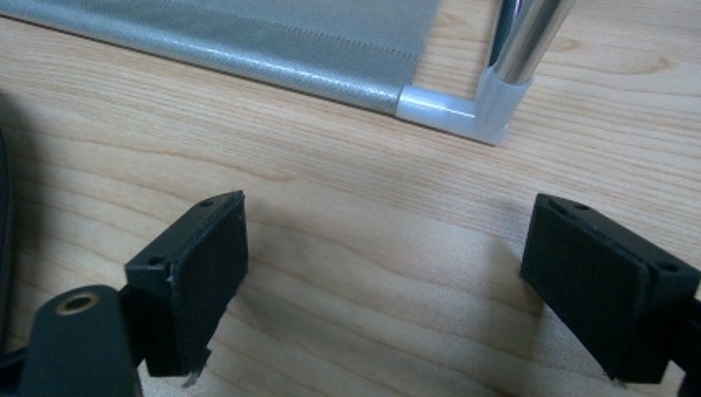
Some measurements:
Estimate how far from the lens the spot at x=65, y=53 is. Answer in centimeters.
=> Around 14.3 centimeters
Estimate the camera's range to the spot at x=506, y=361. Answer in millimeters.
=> Around 91 millimeters
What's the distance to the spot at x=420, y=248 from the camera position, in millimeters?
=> Around 105 millimeters
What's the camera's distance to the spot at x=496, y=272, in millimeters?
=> Around 102 millimeters
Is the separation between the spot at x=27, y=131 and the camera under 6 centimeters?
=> No
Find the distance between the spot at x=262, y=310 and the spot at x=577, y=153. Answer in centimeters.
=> Around 11.4 centimeters
